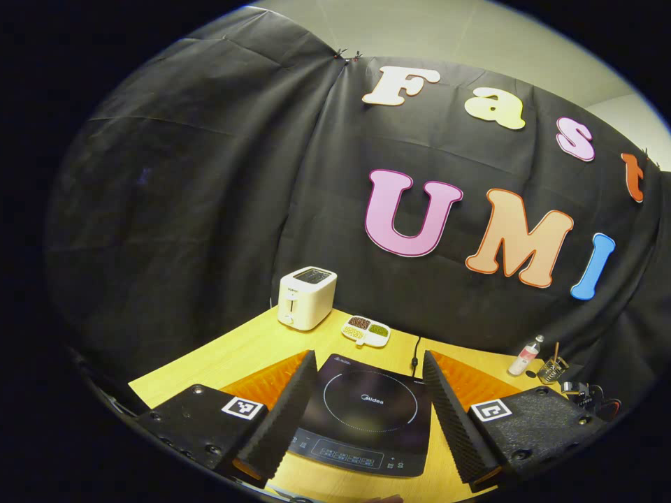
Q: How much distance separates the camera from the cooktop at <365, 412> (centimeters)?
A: 30.6
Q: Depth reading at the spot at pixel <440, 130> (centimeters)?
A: 63.2
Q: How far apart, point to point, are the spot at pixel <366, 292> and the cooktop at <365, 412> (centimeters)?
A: 50.8
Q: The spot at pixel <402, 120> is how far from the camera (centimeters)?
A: 69.3
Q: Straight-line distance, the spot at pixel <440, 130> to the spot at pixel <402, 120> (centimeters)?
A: 15.4
